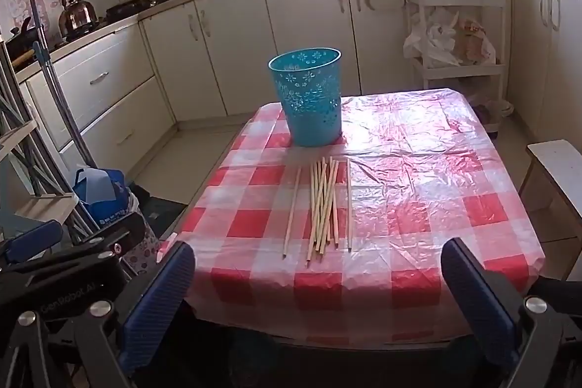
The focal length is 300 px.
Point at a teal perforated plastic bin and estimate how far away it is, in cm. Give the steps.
Position in the image: (306, 77)
Edges: (278, 97), (340, 97)
Span in pixels = 340 - 278 = 62 px
Real span ≈ 10.8 cm
Distance from the camera = focal length * real span / span in pixels = 300 * 10.8 / 62 = 52.3 cm
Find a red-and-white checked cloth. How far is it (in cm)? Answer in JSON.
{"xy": [429, 177], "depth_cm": 44.0}
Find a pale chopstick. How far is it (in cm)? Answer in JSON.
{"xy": [290, 215], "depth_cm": 42.3}
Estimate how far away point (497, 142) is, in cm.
113.6
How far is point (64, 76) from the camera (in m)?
0.904
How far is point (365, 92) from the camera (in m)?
1.425
